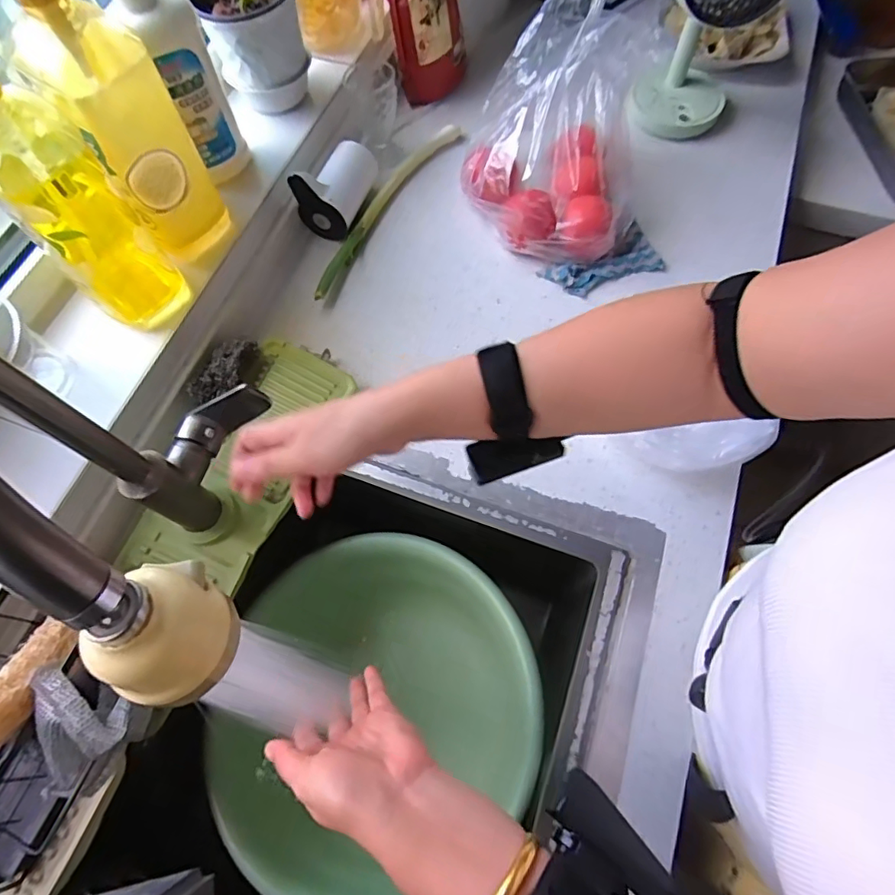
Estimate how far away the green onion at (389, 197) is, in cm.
72.4
